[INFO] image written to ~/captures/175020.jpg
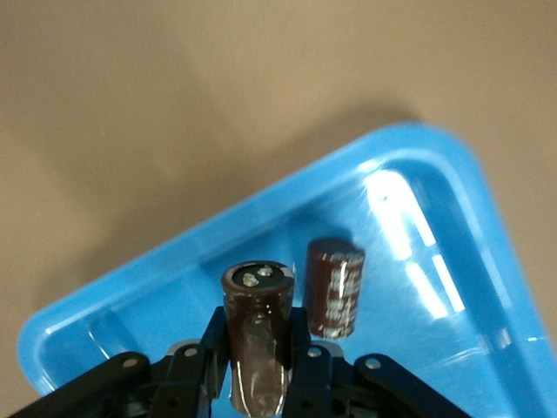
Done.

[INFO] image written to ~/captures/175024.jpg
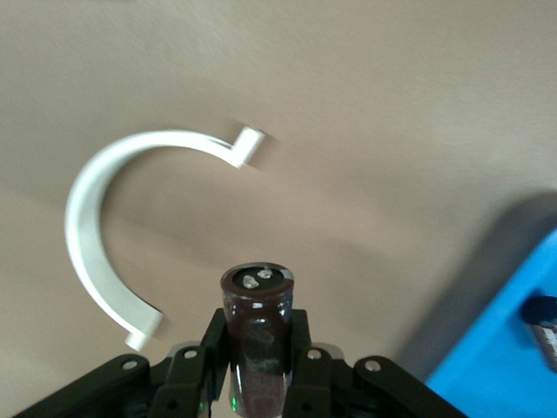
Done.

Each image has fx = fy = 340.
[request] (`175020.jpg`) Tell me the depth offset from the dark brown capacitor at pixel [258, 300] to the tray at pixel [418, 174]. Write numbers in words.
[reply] Four centimetres.
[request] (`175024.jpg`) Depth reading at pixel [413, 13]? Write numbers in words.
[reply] Nineteen centimetres.
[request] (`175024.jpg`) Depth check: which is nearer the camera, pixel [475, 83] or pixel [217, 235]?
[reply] Pixel [475, 83].
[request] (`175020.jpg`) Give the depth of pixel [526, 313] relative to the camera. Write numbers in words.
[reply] Sixteen centimetres.
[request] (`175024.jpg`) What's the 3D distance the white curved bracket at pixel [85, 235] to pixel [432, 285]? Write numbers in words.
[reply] Twenty-six centimetres.
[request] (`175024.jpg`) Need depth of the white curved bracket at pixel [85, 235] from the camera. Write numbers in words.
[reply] Twenty-five centimetres.
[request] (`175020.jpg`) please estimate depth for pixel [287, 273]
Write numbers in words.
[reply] Fourteen centimetres.
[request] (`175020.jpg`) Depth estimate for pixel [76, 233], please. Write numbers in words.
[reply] Twenty centimetres.
